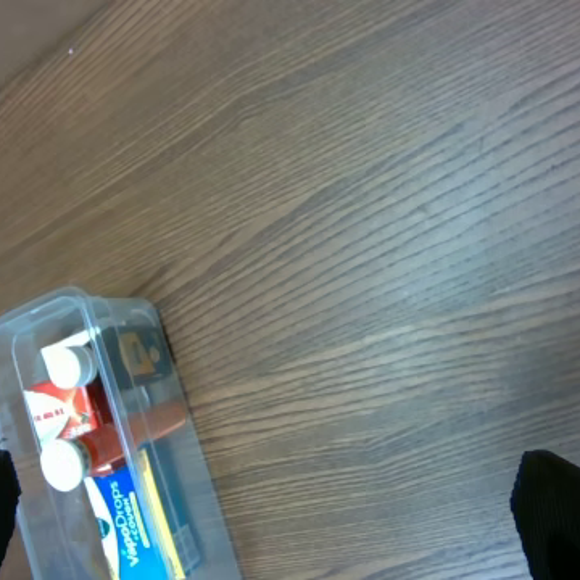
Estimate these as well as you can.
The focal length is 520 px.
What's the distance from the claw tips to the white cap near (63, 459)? approximately 15.4 inches
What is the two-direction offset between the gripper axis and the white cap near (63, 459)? left by 6.4 inches; down by 9.4 inches
